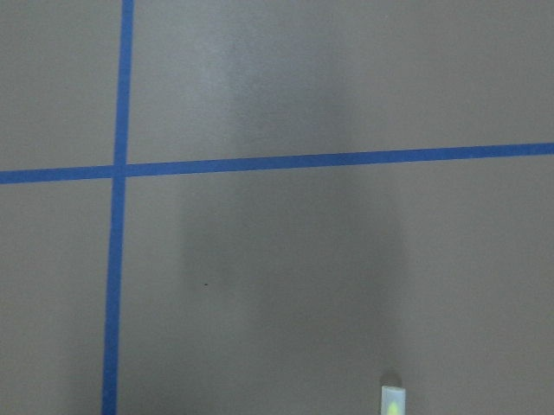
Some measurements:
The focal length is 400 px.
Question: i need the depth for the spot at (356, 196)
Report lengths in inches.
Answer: The spot at (356, 196) sits about 12.0 inches away.

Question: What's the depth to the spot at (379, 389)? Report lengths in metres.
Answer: I'd say 0.273 metres.

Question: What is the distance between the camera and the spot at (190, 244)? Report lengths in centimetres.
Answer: About 29.2 centimetres from the camera.

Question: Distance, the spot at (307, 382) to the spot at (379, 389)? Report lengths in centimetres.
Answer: The distance is about 4.9 centimetres.

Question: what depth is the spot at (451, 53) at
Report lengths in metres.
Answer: Depth: 0.333 metres.

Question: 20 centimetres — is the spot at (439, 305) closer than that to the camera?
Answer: No

